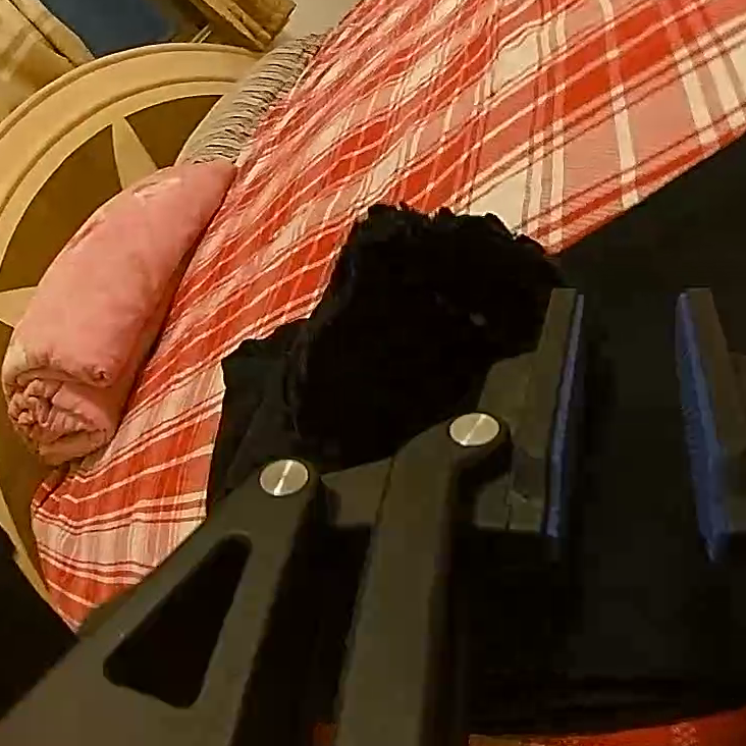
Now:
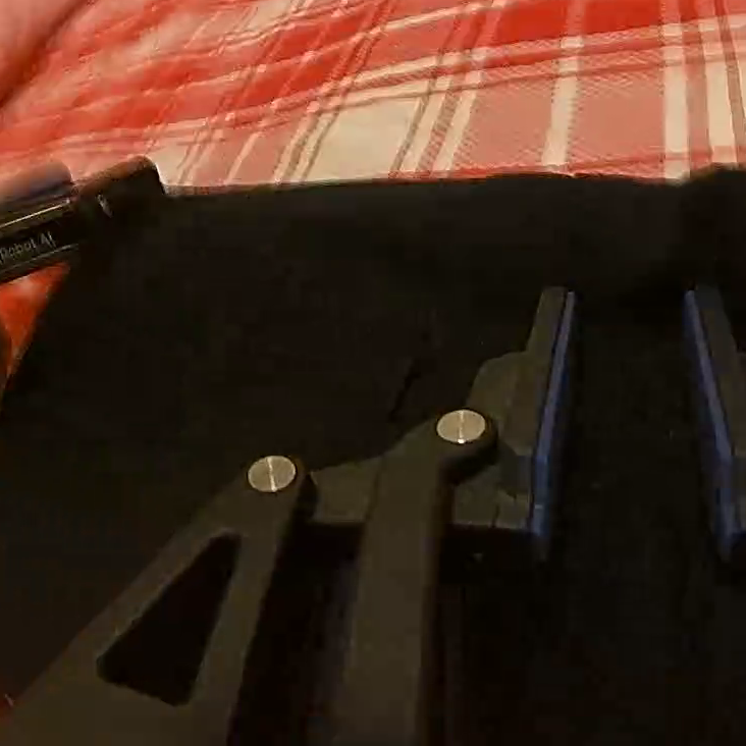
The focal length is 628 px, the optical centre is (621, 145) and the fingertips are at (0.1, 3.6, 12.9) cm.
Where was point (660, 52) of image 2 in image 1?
[677, 69]
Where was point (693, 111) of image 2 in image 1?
[708, 95]
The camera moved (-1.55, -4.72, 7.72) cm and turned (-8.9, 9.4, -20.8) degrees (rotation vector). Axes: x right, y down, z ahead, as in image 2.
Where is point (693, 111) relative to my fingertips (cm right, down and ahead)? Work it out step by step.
In image 1: (708, 95)
Lens distortion: small
With the camera's turn undone = (708, 95) rotated by (8.9, -9.4, 20.8) degrees = (637, 14)
Shift in y = 14 - 111 = -97 px
Pixels from centre = 14 - 145 = -131 px
Depth = (focal length · move down - pixels from centre · move ahead) / shift = (628 · (-4.72) - (-131) · 7.72) / (-97) = (-2964.16 - (-1011.32)) / (-97) = -1952.84 / (-97) = 20.1 cm
Right of the camera = (x - centre x) · depth / focal length = (693 - 621) · 20.1 / 628 = 2.3 cm
Down from the camera = (y - centre y) · depth / focal length = (111 - 145) · 20.1 / 628 = -1.1 cm
From the fingertips = (right, down, depth) - fingertips = (2.3, -1.1, 20.1) - (0.1, 3.6, 12.9) = (2.2, -4.7, 7.2) cm
Would closing now pinch that exact spot? no
